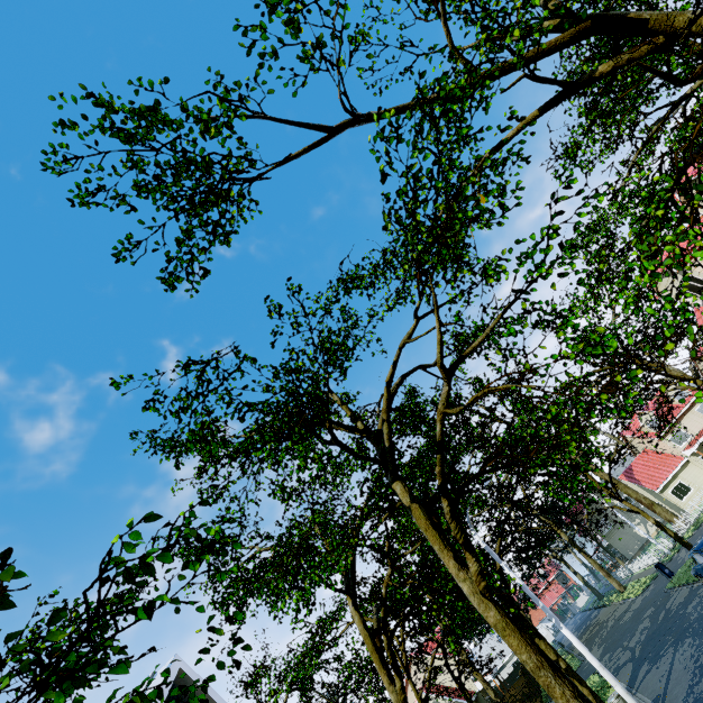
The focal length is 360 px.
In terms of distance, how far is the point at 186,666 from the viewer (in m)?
5.64

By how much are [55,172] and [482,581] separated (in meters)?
12.2

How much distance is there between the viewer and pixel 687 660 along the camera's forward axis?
13511 mm

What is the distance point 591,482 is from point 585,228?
2082cm

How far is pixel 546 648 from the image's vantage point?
16620 millimetres

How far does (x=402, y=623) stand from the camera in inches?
789

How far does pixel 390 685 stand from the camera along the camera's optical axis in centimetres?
1254

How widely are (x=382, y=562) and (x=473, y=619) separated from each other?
4.66 meters

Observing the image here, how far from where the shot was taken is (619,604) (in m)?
35.4

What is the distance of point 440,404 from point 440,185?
14.1 ft

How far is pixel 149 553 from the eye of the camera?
138 cm

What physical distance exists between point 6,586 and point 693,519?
163ft

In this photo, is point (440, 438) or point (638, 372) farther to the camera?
point (440, 438)

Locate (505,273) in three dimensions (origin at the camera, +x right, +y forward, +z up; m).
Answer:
(2.71, 6.33, 1.36)

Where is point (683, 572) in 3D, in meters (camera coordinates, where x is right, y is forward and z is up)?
(21.09, 22.94, -14.04)

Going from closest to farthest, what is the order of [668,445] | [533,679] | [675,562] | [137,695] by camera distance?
[137,695]
[675,562]
[533,679]
[668,445]

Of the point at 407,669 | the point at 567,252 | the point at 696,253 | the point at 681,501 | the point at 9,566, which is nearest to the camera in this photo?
the point at 9,566

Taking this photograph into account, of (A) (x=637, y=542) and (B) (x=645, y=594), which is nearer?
(B) (x=645, y=594)

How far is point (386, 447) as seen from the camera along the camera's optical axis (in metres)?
10.2

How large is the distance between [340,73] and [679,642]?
2428cm

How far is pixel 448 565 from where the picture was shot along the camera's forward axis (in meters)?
8.10

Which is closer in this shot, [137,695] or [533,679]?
[137,695]

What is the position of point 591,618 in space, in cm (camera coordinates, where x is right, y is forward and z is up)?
(3008, 4521, -3348)
